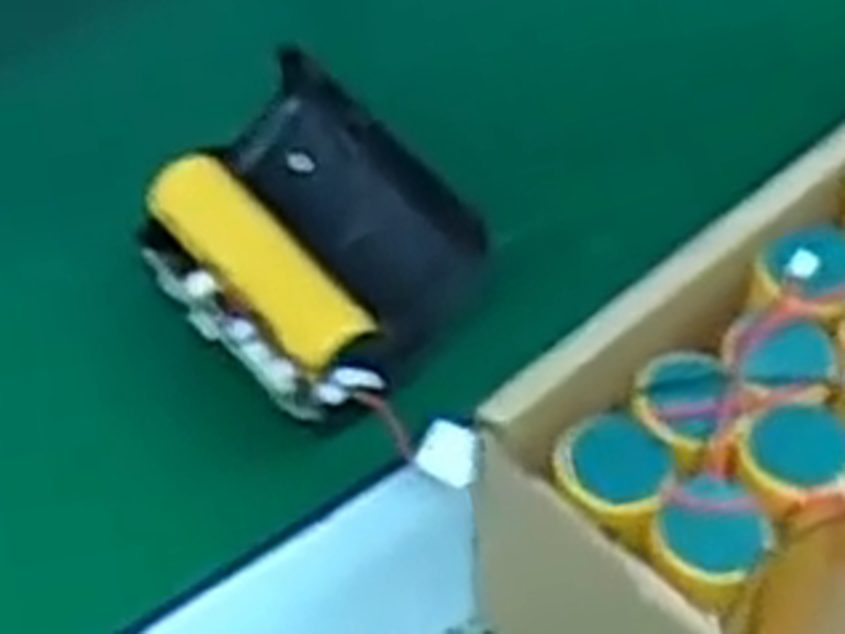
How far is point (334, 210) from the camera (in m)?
0.469
